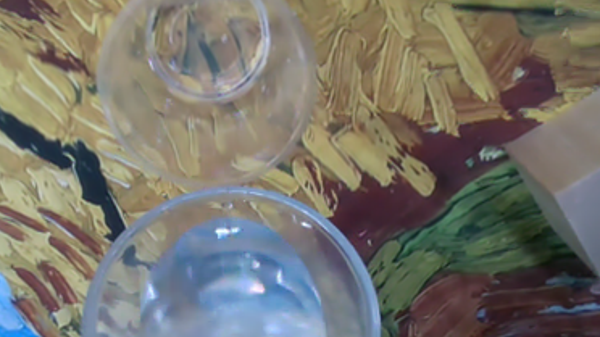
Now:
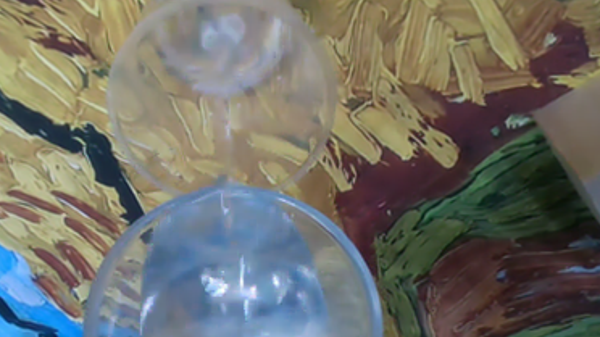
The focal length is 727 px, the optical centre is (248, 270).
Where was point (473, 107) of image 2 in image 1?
[448, 138]
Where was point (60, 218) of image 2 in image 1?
[44, 237]
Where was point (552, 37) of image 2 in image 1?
[520, 71]
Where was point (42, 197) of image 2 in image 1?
[28, 214]
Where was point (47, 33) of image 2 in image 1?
[45, 48]
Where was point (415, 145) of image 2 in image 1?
[393, 172]
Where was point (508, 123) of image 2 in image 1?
[482, 155]
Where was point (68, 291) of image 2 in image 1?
[47, 315]
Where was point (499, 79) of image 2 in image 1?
[471, 111]
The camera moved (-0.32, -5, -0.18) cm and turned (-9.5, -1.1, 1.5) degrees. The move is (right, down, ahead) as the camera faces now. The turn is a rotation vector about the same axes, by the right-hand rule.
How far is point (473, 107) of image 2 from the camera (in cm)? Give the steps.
Same point in image 1: (448, 138)
Lens distortion: small
Corrected for the turn = (448, 138) rotated by (9.5, 1.1, -1.5) degrees = (467, 1)
Parallax in y = 1 - 107 = -106 px
Pixels from centre = 1 - 270 = -269 px
Depth = (focal length · move down - pixels from centre · move ahead) / parallax = (727 · (-5) - (-269) · (-0.18)) / (-106) = (-3635 - 48.42) / (-106) = -3683.42 / (-106) = 34.7 cm
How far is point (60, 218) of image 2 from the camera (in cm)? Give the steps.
Same point in image 1: (44, 237)
Lens distortion: small
Corrected for the turn = (44, 237) rotated by (9.5, 1.1, -1.5) degrees = (52, 120)
Parallax in y = 120 - 218 = -98 px
Pixels from centre = 120 - 270 = -150 px
Depth = (focal length · move down - pixels from centre · move ahead) / parallax = (727 · (-5) - (-150) · (-0.18)) / (-98) = (-3635 - 27) / (-98) = -3662 / (-98) = 37.4 cm
